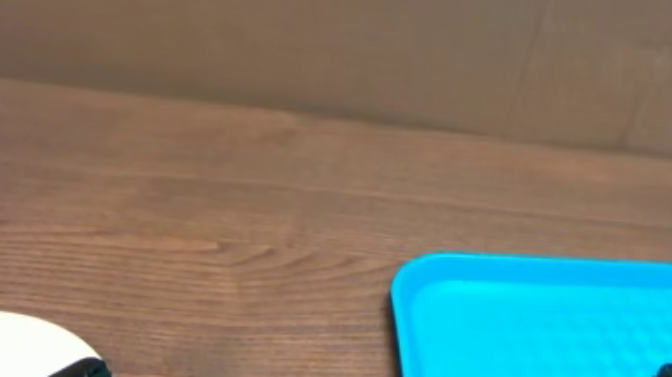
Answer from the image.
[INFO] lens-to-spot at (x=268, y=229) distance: 42.2cm.
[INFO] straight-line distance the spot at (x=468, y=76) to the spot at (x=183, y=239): 35.1cm.
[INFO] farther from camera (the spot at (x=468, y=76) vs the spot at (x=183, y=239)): The spot at (x=468, y=76).
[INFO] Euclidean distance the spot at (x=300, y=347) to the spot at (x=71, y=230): 19.1cm.
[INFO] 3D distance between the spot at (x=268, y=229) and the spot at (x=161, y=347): 13.2cm.
